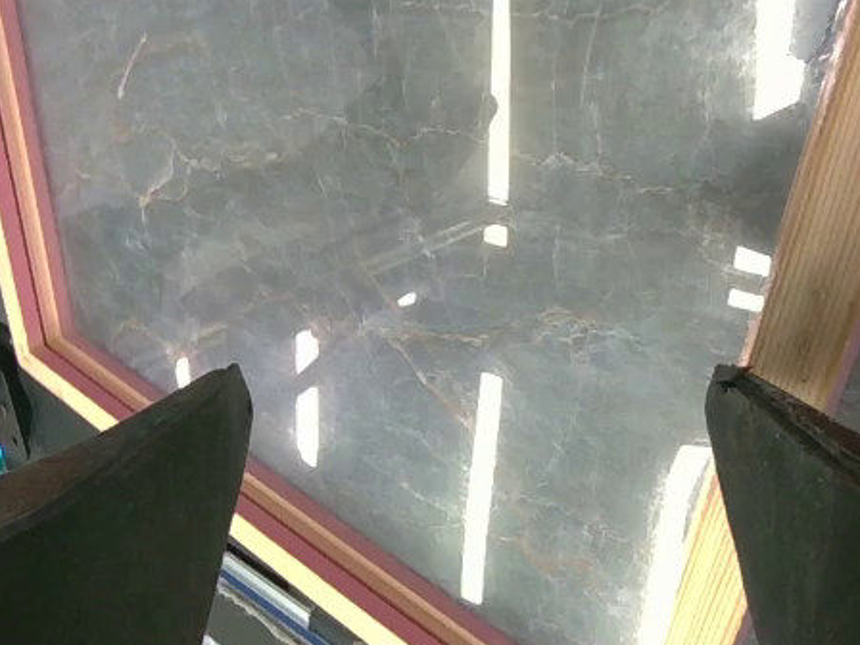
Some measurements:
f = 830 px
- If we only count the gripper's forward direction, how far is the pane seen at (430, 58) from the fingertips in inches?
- About 3.5 in.
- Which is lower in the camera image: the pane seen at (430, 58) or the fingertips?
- In the camera image, the fingertips appear lower than the pane seen at (430, 58).
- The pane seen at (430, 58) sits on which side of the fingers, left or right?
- Should be left.
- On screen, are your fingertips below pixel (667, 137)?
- Yes.
